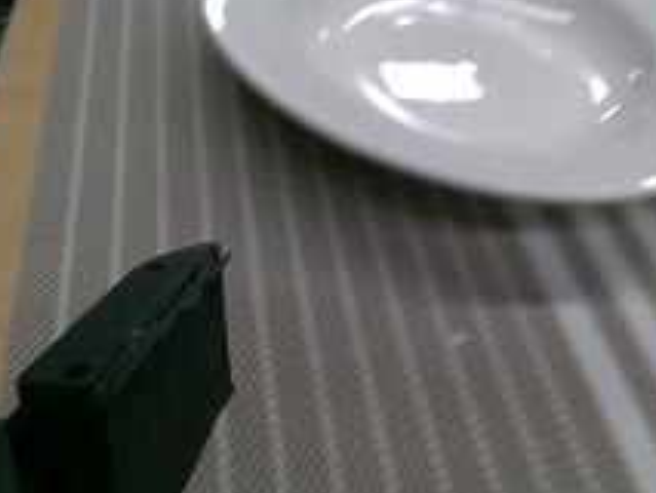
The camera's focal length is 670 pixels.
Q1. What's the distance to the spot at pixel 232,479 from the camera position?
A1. Estimated at 15.8 centimetres.

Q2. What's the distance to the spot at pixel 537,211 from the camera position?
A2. Estimated at 22.8 centimetres.

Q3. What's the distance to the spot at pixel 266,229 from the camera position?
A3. Estimated at 21.1 centimetres.

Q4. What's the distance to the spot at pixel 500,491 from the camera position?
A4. Estimated at 15.9 centimetres.

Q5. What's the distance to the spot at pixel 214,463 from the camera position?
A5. Estimated at 16.0 centimetres.

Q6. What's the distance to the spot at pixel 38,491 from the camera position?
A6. Estimated at 6.6 centimetres.

